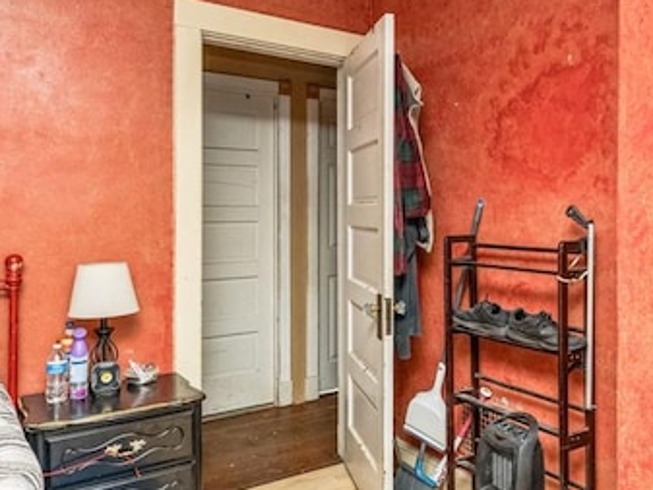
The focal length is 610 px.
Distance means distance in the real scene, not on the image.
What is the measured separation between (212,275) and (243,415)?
93 centimetres

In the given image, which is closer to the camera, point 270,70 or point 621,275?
point 621,275

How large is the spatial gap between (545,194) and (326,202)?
2373 millimetres

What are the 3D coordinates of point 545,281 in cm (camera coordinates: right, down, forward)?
(84, 14, 227)

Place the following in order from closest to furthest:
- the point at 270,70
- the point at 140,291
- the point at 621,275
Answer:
the point at 621,275, the point at 140,291, the point at 270,70

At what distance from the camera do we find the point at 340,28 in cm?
316

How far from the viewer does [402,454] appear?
3.09 metres

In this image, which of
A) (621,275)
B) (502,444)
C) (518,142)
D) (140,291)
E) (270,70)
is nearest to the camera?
(621,275)

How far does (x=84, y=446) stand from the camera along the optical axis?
2.34 m

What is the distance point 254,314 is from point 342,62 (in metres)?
1.91

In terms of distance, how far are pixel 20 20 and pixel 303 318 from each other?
2.60m

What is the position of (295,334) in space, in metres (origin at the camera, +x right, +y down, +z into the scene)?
(-0.20, 0.61, 4.39)

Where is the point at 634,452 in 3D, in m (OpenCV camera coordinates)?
(0.59, 0.39, 1.14)

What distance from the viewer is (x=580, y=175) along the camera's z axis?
2083mm

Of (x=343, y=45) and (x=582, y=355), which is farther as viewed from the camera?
(x=343, y=45)

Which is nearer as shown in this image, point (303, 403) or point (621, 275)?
point (621, 275)

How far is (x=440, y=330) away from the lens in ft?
9.22

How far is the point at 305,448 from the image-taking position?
3.61 meters

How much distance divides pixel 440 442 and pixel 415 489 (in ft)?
1.27

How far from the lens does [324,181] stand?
14.5 feet

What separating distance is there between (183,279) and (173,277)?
43mm

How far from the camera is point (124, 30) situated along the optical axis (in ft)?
8.74

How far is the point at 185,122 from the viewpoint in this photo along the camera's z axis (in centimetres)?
278
